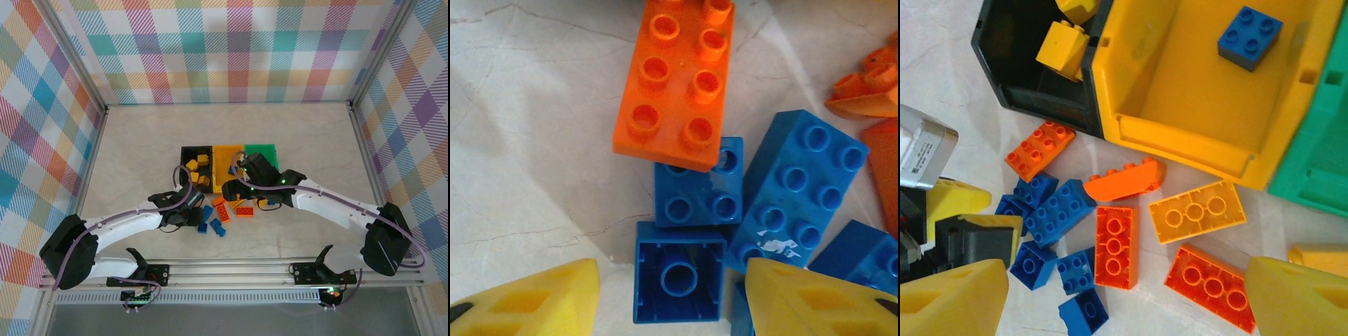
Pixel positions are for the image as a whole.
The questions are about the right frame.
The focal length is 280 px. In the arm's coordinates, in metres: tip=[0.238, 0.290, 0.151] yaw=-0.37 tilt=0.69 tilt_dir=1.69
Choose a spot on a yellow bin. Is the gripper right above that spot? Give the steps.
Yellow bin: at (1180, 91)
Spot straight below the gripper: (1182, 238)
Gap right in the image ≈ 0.001 m
Gap up in the image ≈ 0.117 m
Image right, in the arm's axes = (cos(yaw), sin(yaw)) = (cos(-0.37), sin(-0.37)) = (0.932, -0.362)
Image up, in the arm's axes = (-sin(yaw), cos(yaw)) = (0.362, 0.932)
Move = gap right * image right + gap up * image up = 0.001 * (0.932, -0.362) + 0.117 * (0.362, 0.932) = (0.043, 0.109) m
Target = tip + move = (0.238, 0.290) + (0.043, 0.109) = (0.281, 0.399) m
Length of the move = sqrt(0.043^2 + 0.109^2) = 0.117 m
Lined up (within 0.02 m)? 0.117 >= 0.02, so no
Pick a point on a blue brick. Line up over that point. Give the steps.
Blue brick: at (1250, 38)
Spot straight below the gripper: (1182, 238)
Gap right in the image ≈ 0.054 m
Gap up in the image ≈ 0.137 m
Image right, in the arm's axes = (cos(yaw), sin(yaw)) = (cos(-0.37), sin(-0.37)) = (0.932, -0.362)
Image up, in the arm's axes = (-sin(yaw), cos(yaw)) = (0.362, 0.932)
Move = gap right * image right + gap up * image up = 0.054 * (0.932, -0.362) + 0.137 * (0.362, 0.932) = (0.100, 0.108) m
Target = tip + move = (0.238, 0.290) + (0.100, 0.108) = (0.338, 0.398) m
Length of the move = sqrt(0.100^2 + 0.108^2) = 0.147 m
Lined up already (within 0.02 m)? 0.147 >= 0.02, so no
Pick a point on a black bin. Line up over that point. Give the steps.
Black bin: at (987, 66)
Spot straight below the gripper: (1182, 238)
Gap right in the image ≈ -0.150 m
Gap up in the image ≈ 0.143 m
Image right, in the arm's axes = (cos(yaw), sin(yaw)) = (cos(-0.37), sin(-0.37)) = (0.932, -0.362)
Image up, in the arm's axes = (-sin(yaw), cos(yaw)) = (0.362, 0.932)
Move = gap right * image right + gap up * image up = -0.150 * (0.932, -0.362) + 0.143 * (0.362, 0.932) = (-0.088, 0.188) m
Target = tip + move = (0.238, 0.290) + (-0.088, 0.188) = (0.150, 0.478) m
Length of the move = sqrt((-0.088)^2 + 0.188^2) = 0.208 m
Lined up already (within 0.02 m)? 0.208 >= 0.02, so no
